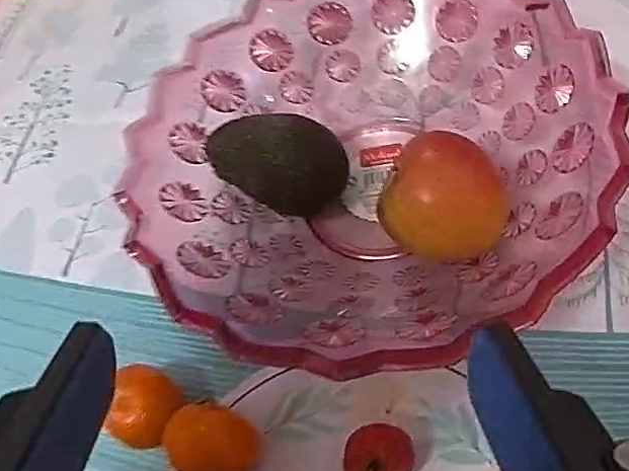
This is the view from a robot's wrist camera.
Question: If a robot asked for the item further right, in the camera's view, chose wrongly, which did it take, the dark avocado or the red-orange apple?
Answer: The dark avocado.

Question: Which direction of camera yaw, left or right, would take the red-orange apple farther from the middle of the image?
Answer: Left.

